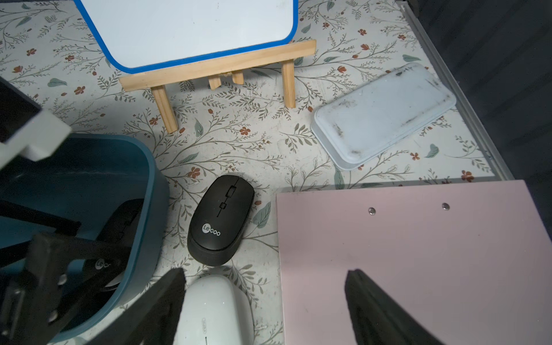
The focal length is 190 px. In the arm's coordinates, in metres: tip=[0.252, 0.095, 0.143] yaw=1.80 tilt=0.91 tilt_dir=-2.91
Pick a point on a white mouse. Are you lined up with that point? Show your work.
White mouse: pixel (215, 321)
Going straight down, the gripper lands at: (269, 273)
Offset right in the image: about -0.047 m
Offset up in the image: about -0.035 m
Image right, in the arm's axes = (cos(yaw), sin(yaw)) = (cos(1.80), sin(1.80)) = (-0.227, 0.974)
Image up, in the arm's axes = (-sin(yaw), cos(yaw)) = (-0.974, -0.227)
Move = offset right * image right + offset up * image up = -0.047 * (-0.227, 0.974) + (-0.035) * (-0.974, -0.227) = (0.045, -0.038) m
New position = tip + move = (0.252, 0.095) + (0.045, -0.038) = (0.297, 0.057) m
Distance to move = sqrt(0.045^2 + (-0.038)^2) = 0.059 m
Lined up (within 0.02 m)? 0.059 >= 0.02, so no
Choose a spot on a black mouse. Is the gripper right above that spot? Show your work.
Black mouse: pixel (219, 218)
Going straight down, the gripper lands at: (269, 273)
Offset right in the image: about -0.054 m
Offset up in the image: about 0.051 m
Image right, in the arm's axes = (cos(yaw), sin(yaw)) = (cos(1.80), sin(1.80)) = (-0.227, 0.974)
Image up, in the arm's axes = (-sin(yaw), cos(yaw)) = (-0.974, -0.227)
Move = offset right * image right + offset up * image up = -0.054 * (-0.227, 0.974) + 0.051 * (-0.974, -0.227) = (-0.037, -0.064) m
New position = tip + move = (0.252, 0.095) + (-0.037, -0.064) = (0.215, 0.031) m
Distance to move = sqrt((-0.037)^2 + (-0.064)^2) = 0.074 m
Lined up (within 0.02 m)? 0.074 >= 0.02, so no
